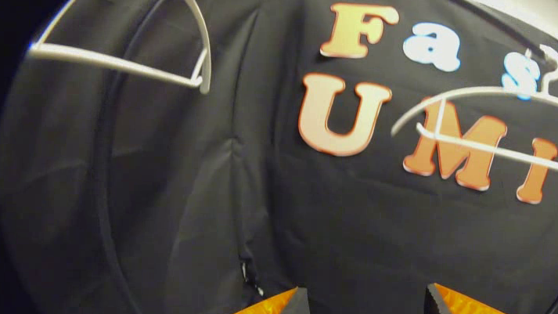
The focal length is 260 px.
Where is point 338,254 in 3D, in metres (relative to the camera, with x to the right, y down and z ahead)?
(0.208, 0.423, 0.869)

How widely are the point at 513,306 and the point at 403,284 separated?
56.2cm

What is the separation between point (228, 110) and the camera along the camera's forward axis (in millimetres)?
932

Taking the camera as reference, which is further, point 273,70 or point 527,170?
point 273,70

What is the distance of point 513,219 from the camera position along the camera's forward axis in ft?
1.912

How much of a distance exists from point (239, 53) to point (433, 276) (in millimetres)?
1251

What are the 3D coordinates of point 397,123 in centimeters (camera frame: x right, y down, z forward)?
(37.6, -13.2, 74.2)

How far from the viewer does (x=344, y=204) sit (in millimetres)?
841

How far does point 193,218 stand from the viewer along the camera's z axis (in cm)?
81.8

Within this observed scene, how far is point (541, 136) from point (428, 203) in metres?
0.543

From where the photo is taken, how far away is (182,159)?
77.7 cm

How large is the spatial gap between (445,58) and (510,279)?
1049 millimetres

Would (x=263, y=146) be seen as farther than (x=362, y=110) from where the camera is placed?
Yes

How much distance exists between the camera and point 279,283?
1.005 m

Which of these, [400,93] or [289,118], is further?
[289,118]

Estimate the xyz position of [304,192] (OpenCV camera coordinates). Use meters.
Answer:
(0.090, 0.146, 0.909)

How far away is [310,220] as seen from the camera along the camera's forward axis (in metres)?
0.903

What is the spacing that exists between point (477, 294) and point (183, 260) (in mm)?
1165

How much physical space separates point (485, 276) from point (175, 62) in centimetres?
139.9

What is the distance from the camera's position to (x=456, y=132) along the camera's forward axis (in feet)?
2.186

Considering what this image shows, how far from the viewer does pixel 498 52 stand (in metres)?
0.582
